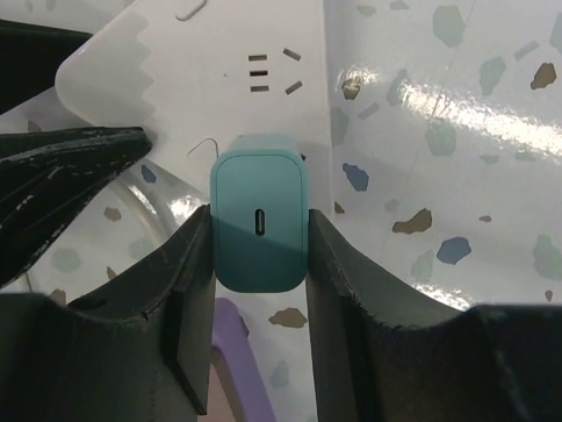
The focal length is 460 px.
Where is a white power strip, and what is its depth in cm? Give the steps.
Location: (214, 59)
Endpoints: (65, 62), (324, 48)
Apparent span = sqrt((324 - 65)**2 + (62 - 48)**2) = 259 px
Real span ~ 10.8 cm
Distance = focal length * real span / apparent span = 460 * 10.8 / 259 = 19.2 cm
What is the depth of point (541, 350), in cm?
3.2
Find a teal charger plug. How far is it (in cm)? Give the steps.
Location: (258, 178)
Endpoints: (211, 213), (308, 213)
Apparent span = 308 - 211 = 97 px
Real span ~ 2.7 cm
Distance = focal length * real span / apparent span = 460 * 2.7 / 97 = 12.8 cm
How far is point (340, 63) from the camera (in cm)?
21.5
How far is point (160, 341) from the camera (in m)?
0.072
